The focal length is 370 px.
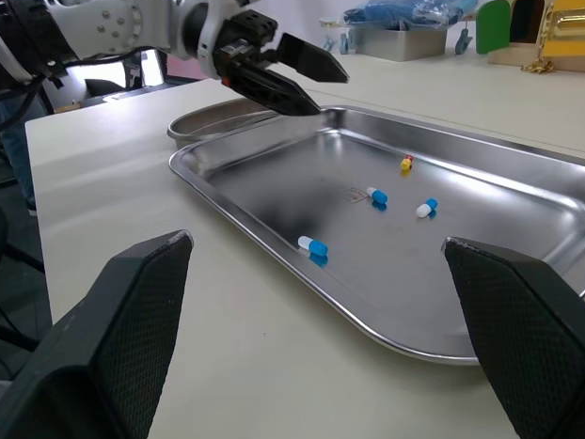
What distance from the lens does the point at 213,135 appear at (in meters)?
0.359

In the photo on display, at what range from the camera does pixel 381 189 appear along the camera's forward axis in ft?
0.936

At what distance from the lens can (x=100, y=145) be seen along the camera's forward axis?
45.2cm

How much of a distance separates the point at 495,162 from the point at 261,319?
0.693ft

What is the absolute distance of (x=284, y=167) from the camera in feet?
1.097

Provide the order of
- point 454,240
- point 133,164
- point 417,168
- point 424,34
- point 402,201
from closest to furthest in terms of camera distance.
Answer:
1. point 454,240
2. point 402,201
3. point 417,168
4. point 133,164
5. point 424,34

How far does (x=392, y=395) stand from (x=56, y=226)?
282mm

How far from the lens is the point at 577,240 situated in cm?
21.0

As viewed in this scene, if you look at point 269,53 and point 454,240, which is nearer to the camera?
point 454,240

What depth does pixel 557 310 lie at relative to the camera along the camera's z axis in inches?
2.48

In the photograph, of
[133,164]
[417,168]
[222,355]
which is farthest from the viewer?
[133,164]

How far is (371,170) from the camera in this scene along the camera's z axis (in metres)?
0.314

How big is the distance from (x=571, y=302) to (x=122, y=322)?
0.079m

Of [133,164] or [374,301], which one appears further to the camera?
[133,164]

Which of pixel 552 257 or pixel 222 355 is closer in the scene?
pixel 222 355

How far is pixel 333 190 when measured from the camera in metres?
0.292

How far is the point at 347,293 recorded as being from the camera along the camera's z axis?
16.2cm

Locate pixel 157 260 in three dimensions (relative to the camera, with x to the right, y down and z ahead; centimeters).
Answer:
(-2.8, 0.9, 7.7)

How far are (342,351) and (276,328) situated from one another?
35mm

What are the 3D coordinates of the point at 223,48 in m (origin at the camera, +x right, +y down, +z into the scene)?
(-0.057, -0.142, 0.303)

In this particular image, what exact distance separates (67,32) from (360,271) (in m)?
0.290

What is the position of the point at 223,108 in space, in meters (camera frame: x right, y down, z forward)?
(-0.088, -0.141, 0.467)

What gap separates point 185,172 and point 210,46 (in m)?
0.107
